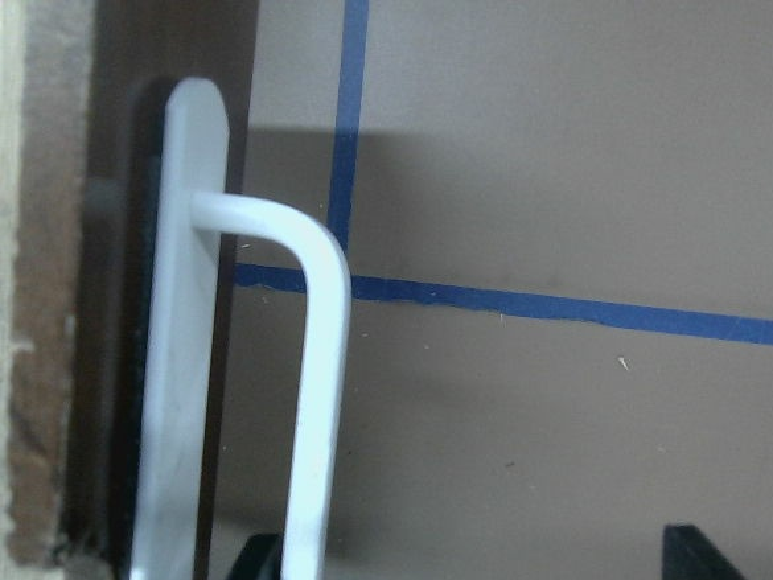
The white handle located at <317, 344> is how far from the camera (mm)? Estimated at 131 mm.
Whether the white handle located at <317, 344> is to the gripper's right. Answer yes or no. No.
